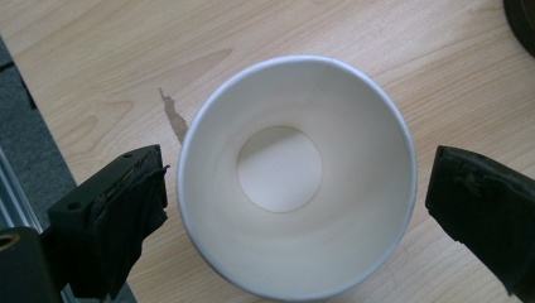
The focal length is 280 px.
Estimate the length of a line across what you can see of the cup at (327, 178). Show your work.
Actual size ≈ 7.2 cm
Edges: (178, 178), (415, 178)
Size in the image = 415 − 178 = 237 px
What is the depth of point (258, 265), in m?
0.10
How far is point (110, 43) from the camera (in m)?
0.18
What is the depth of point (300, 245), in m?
0.12
